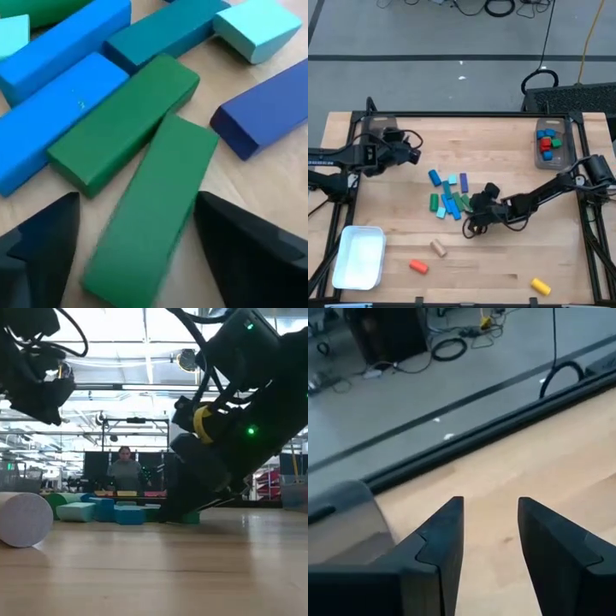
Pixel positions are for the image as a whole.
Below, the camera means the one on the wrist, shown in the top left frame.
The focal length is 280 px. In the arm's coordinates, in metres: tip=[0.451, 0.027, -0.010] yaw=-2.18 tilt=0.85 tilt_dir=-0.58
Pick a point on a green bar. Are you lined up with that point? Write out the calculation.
Green bar: at (154, 205)
Going straight down, the gripper lands at: (140, 203)
Gap right in the image ≈ 0.004 m
Gap up in the image ≈ -0.006 m
Image right, in the arm's axes = (cos(yaw), sin(yaw)) = (cos(-2.18), sin(-2.18)) = (-0.572, -0.820)
Image up, in the arm's axes = (-sin(yaw), cos(yaw)) = (0.820, -0.572)
Move = gap right × image right + gap up × image up = 0.004 × (-0.572, -0.820) + (-0.006) × (0.820, -0.572) = (-0.007, 0.000) m
Goal = tip + move = (0.451, 0.027) + (-0.007, 0.000) = (0.444, 0.027) m
Distance to move = √((-0.007)² + 0.000²) = 0.007 m
Lined up (within 0.02 m)? 0.007 < 0.02, so yes
